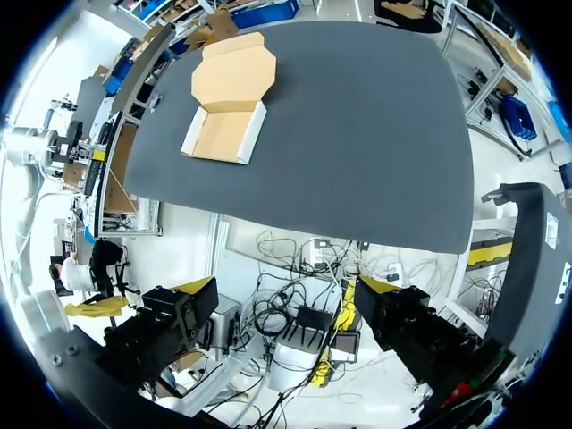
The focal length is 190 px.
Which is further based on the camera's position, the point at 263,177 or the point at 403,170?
the point at 263,177

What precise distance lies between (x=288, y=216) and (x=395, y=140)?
0.876ft

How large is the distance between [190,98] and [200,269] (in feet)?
3.994

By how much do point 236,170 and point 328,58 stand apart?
0.384 meters

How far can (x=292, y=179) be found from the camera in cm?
36.7

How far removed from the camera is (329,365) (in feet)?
3.138

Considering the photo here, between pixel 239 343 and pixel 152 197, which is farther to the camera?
pixel 239 343

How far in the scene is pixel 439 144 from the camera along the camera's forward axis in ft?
0.918

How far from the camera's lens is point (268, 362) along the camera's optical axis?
0.902m

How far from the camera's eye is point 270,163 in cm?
38.4

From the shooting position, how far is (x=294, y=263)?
108.1cm

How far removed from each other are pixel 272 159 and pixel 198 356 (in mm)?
1675

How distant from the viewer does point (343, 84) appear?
34.7 centimetres

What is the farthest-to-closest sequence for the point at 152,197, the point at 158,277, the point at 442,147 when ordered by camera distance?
1. the point at 158,277
2. the point at 152,197
3. the point at 442,147

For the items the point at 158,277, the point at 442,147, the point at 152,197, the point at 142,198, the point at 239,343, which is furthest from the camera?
the point at 158,277

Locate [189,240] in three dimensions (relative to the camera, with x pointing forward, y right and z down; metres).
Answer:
(1.366, -0.788, 0.208)

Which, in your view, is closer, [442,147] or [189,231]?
[442,147]

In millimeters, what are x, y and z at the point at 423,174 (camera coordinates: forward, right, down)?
(292, 262, -78)

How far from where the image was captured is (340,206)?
0.338 meters

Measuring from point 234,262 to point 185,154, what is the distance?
0.856 m

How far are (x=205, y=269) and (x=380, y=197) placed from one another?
132.1cm

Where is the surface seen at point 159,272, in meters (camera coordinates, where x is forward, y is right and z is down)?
(1.496, -1.273, 0.568)

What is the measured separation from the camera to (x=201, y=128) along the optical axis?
0.448m
